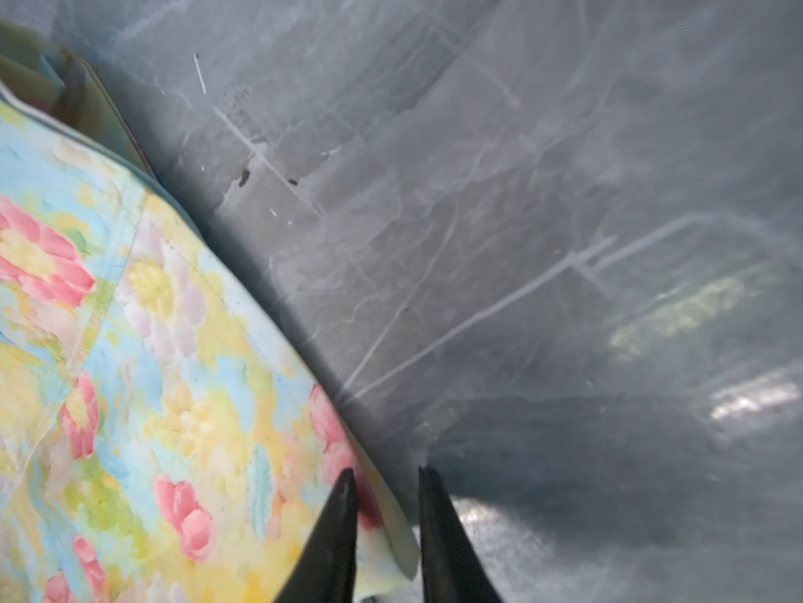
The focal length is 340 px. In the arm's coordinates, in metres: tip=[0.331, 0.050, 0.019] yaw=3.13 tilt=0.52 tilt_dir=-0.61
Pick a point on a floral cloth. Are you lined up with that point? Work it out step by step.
Floral cloth: pixel (136, 446)
Where the gripper would land: (403, 467)
Offset right in the image ≈ -0.113 m
Offset up in the image ≈ -0.016 m, after correcting for the viewing angle (in raw pixels, the point is above the landing spot)
Image right, in the arm's axes = (cos(yaw), sin(yaw)) = (cos(3.13), sin(3.13)) = (-1.000, 0.012)
Image up, in the arm's axes = (-sin(yaw), cos(yaw)) = (-0.012, -1.000)
Move = offset right * image right + offset up * image up = -0.113 * (-1.000, 0.012) + (-0.016) * (-0.012, -1.000) = (0.113, 0.015) m
Goal = tip + move = (0.331, 0.050) + (0.113, 0.015) = (0.444, 0.065) m
Distance to move = sqrt(0.113^2 + 0.015^2) = 0.114 m
Lined up (within 0.02 m)? 0.114 >= 0.02, so no
